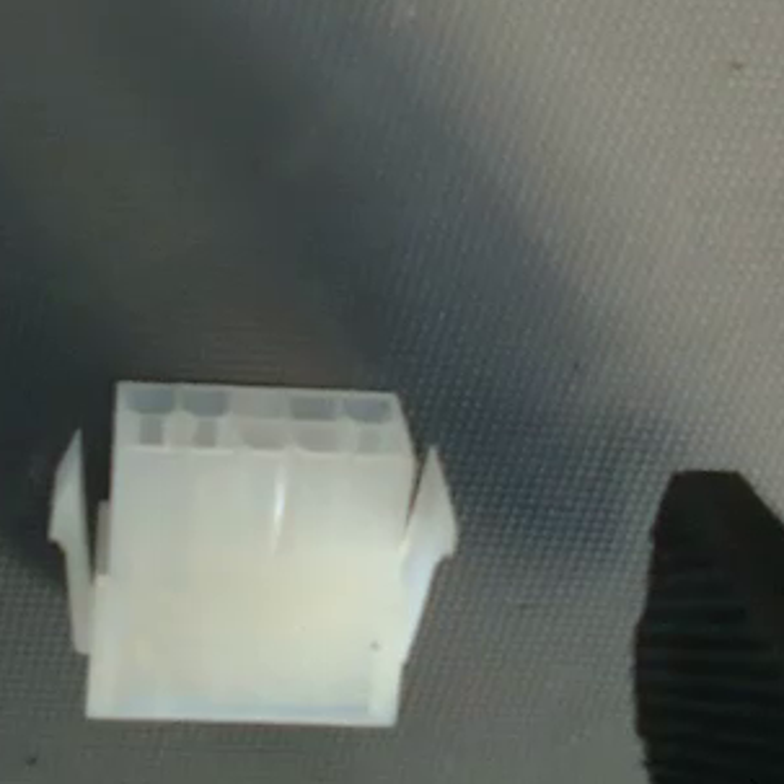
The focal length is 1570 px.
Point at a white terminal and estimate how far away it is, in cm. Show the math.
Pixel: (272, 547)
Edge pixels: (62, 549), (440, 560)
Size in the image = √((440 - 62)² + (560 - 549)²) = 378 px
Physical size ≈ 2.9 cm
Distance from the camera = focal length · physical size / size in the image = 1570 · 2.9 / 378 = 12.0 cm
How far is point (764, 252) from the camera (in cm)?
12.5
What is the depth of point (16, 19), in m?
0.115
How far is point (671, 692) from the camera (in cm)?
11.1
